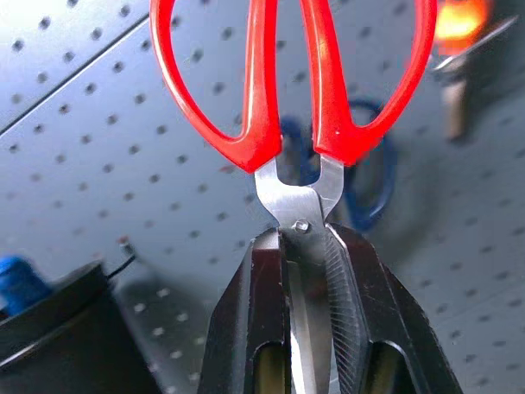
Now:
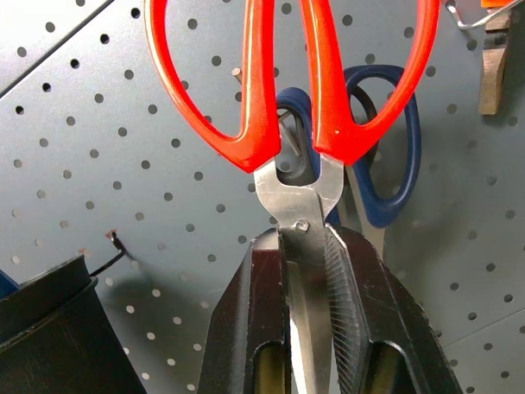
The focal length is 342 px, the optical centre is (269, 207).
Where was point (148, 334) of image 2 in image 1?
[156, 330]
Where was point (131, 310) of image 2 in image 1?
[141, 308]
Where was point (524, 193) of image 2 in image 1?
[482, 202]
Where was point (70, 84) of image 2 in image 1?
[86, 107]
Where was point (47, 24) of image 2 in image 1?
[66, 54]
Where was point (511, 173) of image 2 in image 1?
[471, 185]
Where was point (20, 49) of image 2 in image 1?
[40, 76]
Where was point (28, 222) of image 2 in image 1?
[46, 230]
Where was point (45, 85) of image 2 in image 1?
[63, 107]
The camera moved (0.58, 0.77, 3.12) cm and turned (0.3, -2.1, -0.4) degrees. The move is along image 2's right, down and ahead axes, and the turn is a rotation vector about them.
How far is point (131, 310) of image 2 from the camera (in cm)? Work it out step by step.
In image 1: (141, 308)
Lens distortion: small
With the camera's turn undone = (141, 308) rotated by (-0.3, 2.1, 0.4) degrees = (154, 308)
Shift in x = 154 - 131 = 23 px
Pixels from centre = 154 - 269 = -115 px
Depth = (focal length * move right - pixels from centre * move ahead) / shift = (342 * 0.58 - (-115) * 3.12) / 23 = (198.36 - (-358.8)) / 23 = 557.16 / 23 = 24.2 cm
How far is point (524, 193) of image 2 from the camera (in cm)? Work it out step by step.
In image 1: (482, 202)
Lens distortion: too large to triangulate
Estimated depth: about 20.8 cm
